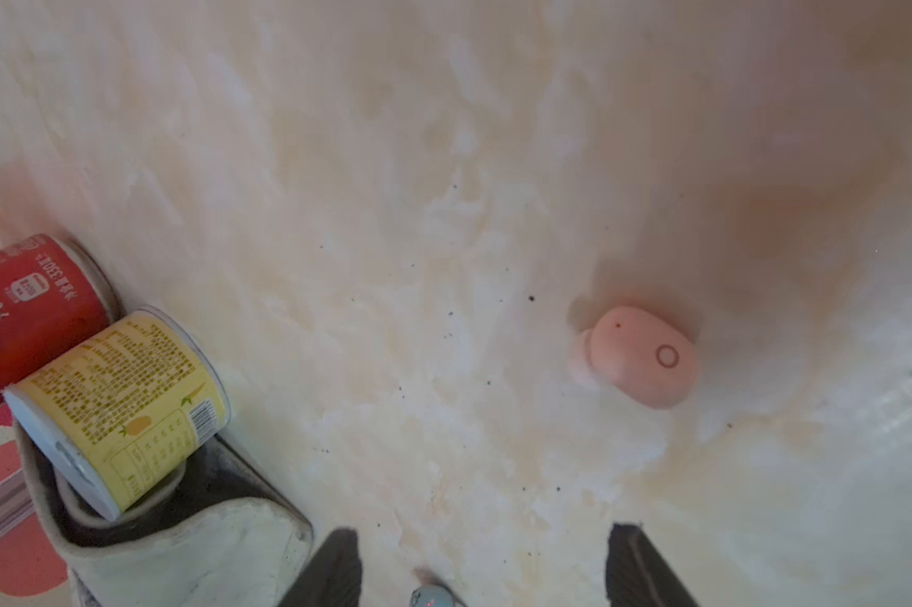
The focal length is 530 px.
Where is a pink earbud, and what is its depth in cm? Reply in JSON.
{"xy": [633, 353], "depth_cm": 11.0}
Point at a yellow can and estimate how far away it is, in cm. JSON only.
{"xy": [122, 406], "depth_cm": 23.4}
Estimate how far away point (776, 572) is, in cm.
12.4
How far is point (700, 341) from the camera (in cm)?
10.8
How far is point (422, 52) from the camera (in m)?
0.114
